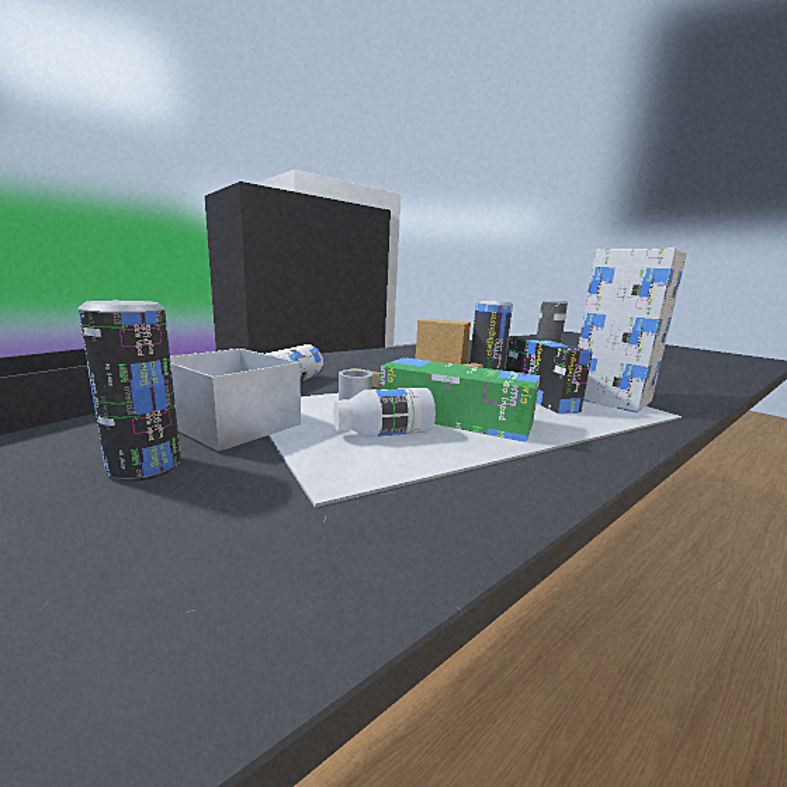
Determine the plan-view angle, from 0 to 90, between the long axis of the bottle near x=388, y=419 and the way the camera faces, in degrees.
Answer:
71°
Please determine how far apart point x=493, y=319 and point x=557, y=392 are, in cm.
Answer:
13.5 centimeters
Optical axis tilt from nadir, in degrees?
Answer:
74°
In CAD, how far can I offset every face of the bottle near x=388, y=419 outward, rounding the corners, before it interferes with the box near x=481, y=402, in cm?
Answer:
0.7 centimeters
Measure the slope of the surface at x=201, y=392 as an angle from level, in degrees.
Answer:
90°
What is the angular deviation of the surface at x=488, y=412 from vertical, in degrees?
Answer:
0°
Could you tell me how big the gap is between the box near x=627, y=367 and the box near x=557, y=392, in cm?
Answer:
3.6 centimeters
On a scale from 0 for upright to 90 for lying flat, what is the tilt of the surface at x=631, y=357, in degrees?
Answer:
0°
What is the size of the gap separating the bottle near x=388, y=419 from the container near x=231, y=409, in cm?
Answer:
4.2 centimeters
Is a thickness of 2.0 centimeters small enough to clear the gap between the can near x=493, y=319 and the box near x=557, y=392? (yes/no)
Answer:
no
